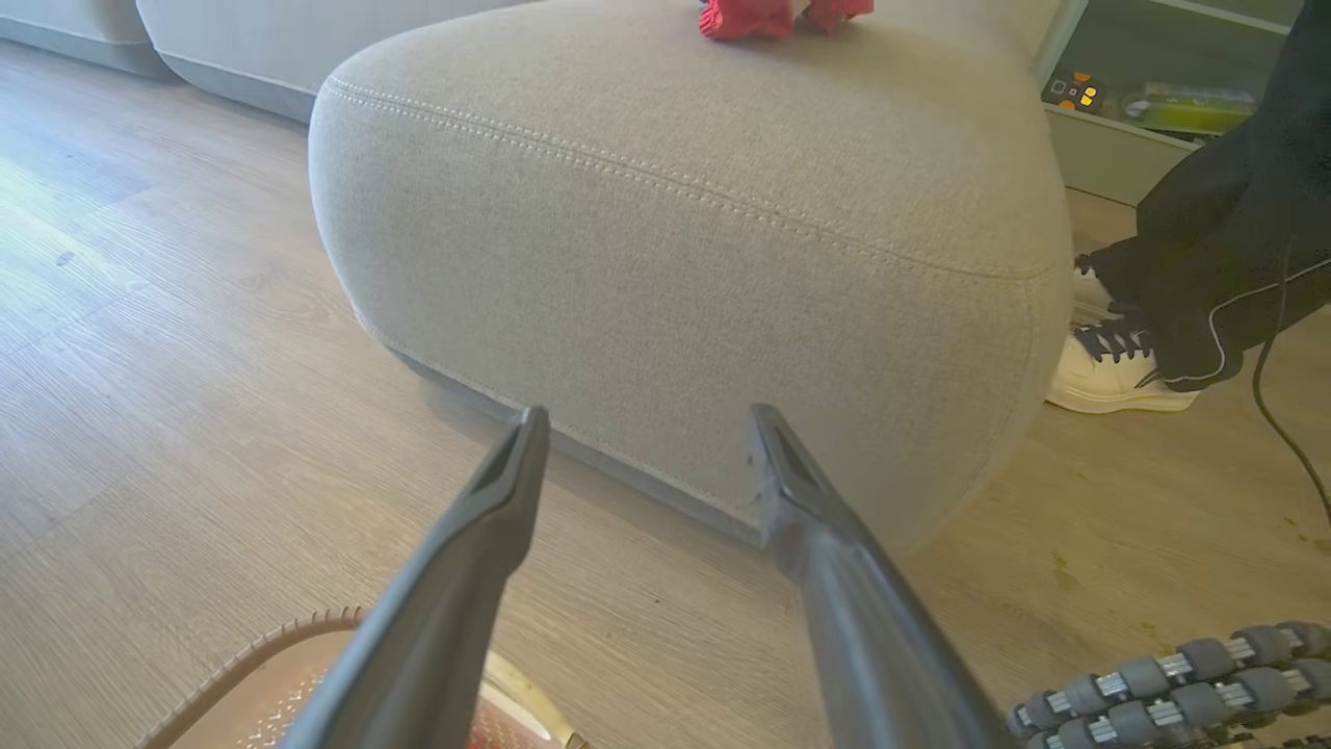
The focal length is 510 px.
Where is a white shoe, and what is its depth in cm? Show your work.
Location: (1106, 378)
Endpoints: (1119, 318), (1121, 409)
Apparent size = sqrt((1121 - 1119)^2 + (409 - 318)^2) = 91 px
True size ≈ 12.3 cm
Distance = focal length * true size / apparent size = 510 * 12.3 / 91 = 68.9 cm
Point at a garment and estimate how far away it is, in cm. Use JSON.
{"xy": [1185, 258], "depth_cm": 58.9}
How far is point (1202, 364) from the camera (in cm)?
59.5
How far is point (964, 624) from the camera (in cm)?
45.5
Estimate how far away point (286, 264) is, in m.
0.732
